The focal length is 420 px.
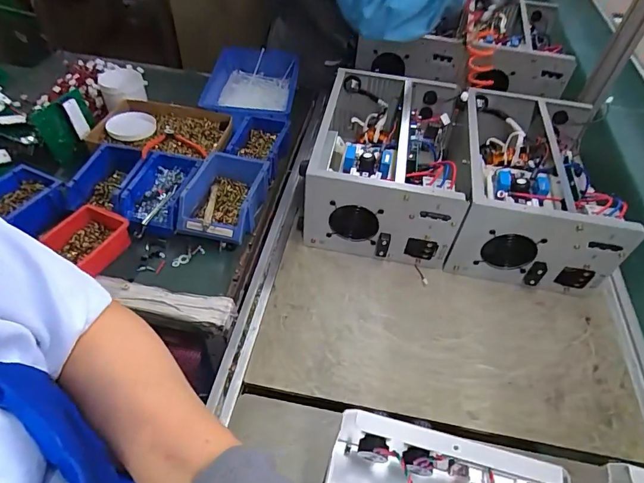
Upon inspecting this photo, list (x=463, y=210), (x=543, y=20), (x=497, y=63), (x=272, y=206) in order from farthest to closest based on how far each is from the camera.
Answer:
(x=543, y=20) → (x=497, y=63) → (x=272, y=206) → (x=463, y=210)

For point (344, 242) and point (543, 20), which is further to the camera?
point (543, 20)

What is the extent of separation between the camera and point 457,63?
3.406ft

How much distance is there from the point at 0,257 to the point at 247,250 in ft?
1.686

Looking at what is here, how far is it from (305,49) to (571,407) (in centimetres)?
104.3

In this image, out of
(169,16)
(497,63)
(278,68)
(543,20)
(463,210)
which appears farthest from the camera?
(169,16)

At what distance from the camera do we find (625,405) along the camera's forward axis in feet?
2.104

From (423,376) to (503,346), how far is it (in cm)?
15.3

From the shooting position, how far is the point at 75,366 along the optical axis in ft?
0.989

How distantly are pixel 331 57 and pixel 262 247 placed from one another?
0.596 m

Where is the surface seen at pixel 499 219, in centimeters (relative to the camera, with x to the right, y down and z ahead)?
(28.4, -3.6, 67.2)

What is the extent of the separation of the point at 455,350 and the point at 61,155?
2.808 ft

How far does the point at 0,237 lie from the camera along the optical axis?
26.1 centimetres

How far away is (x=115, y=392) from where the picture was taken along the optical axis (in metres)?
0.288

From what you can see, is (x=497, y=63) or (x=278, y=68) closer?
(x=497, y=63)

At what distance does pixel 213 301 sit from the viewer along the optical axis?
2.270ft

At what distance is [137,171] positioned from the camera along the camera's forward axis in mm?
783

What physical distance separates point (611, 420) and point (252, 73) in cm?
108.0

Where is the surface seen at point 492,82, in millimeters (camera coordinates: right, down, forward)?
(424, -396, 1047)

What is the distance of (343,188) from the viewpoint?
689mm

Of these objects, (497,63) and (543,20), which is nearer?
(497,63)

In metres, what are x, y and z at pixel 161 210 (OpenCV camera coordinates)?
(-0.300, -0.057, 0.789)

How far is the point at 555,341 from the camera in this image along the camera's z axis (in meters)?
0.708
